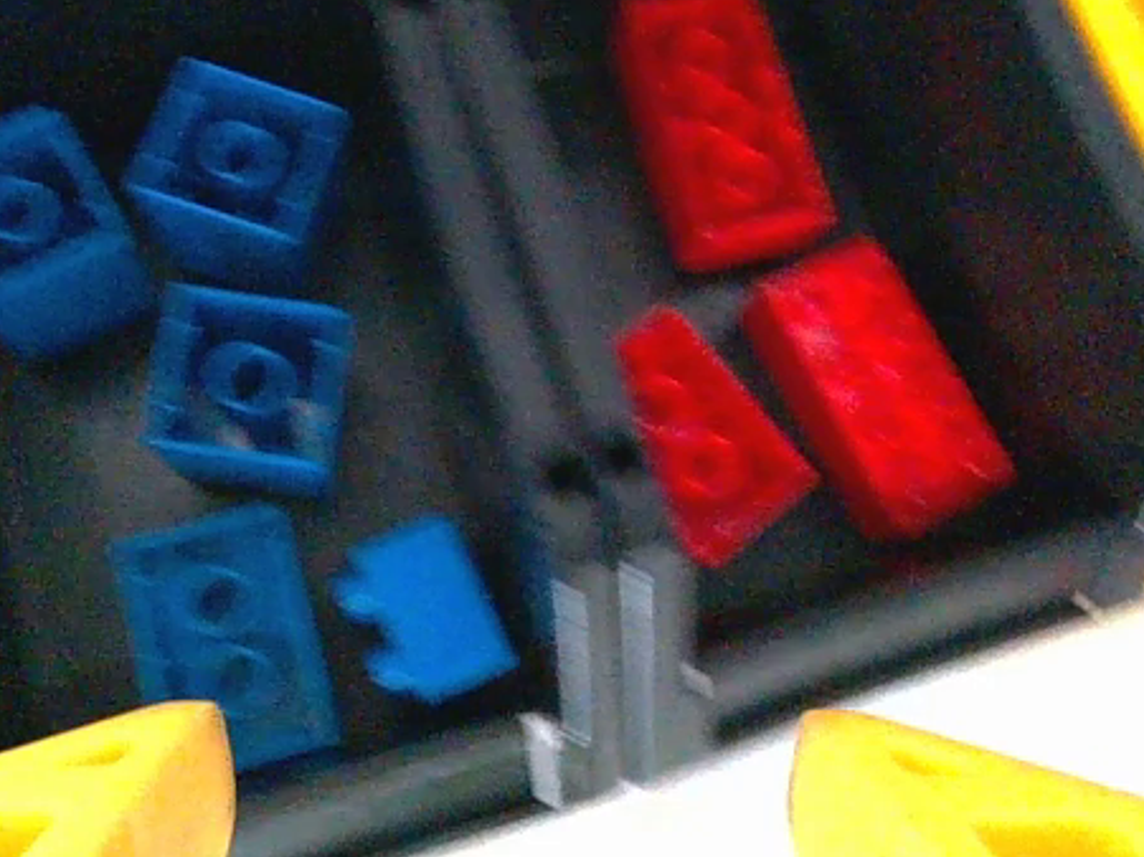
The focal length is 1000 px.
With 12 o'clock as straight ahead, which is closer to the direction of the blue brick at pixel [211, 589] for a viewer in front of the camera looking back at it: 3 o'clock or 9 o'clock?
3 o'clock
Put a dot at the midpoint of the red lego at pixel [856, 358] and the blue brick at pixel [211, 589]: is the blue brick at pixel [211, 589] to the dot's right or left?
left
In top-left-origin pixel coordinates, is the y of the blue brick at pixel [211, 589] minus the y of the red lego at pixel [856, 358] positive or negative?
positive
